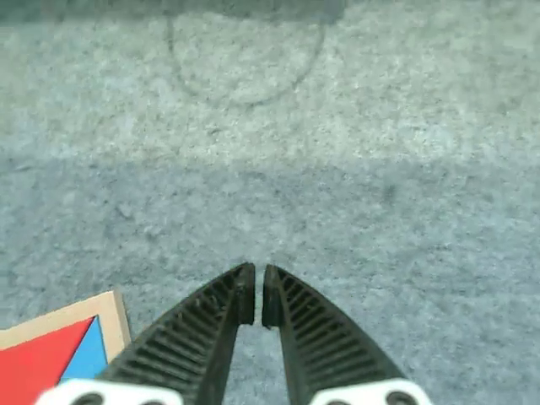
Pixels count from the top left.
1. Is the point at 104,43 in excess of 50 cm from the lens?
no
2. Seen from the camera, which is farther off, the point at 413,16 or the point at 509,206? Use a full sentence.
As for the point at 413,16 and the point at 509,206, the farther away is the point at 413,16.
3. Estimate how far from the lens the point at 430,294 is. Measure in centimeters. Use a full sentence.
Relative to the camera, the point at 430,294 sits at a depth of 18.4 cm.
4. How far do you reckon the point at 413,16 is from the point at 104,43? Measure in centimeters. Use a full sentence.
The vector from the point at 413,16 to the point at 104,43 has a length of 19.3 cm.
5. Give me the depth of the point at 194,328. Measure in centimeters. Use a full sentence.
The image puts the point at 194,328 at a depth of 9.5 cm.
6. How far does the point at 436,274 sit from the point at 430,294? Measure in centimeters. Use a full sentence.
A straight line from the point at 430,294 to the point at 436,274 would be 1.0 cm long.
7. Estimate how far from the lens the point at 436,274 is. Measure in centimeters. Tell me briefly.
The depth of the point at 436,274 is 18.7 cm.
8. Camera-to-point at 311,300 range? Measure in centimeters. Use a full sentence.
The camera sees the point at 311,300 at a depth of 11.0 cm.
